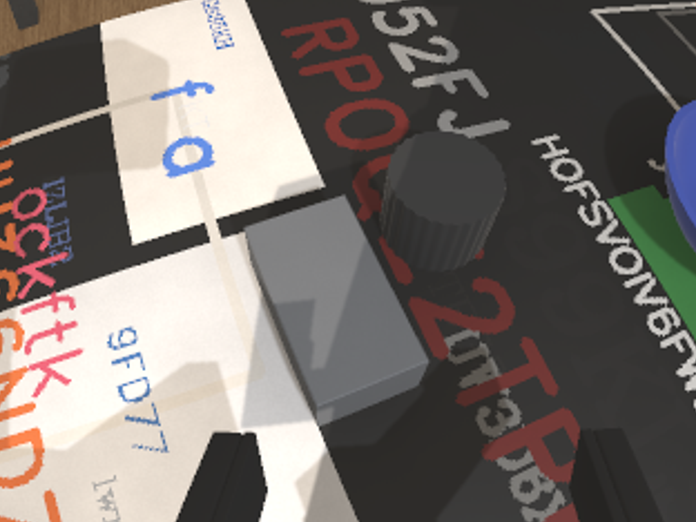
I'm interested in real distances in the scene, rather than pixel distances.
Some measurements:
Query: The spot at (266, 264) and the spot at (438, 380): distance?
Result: 55mm
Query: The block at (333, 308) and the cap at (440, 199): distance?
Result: 41mm
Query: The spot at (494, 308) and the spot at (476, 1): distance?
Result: 151mm
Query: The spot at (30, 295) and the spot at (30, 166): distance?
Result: 52mm
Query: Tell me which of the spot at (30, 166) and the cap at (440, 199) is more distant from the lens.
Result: the spot at (30, 166)
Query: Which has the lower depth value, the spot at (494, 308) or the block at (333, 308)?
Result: the block at (333, 308)
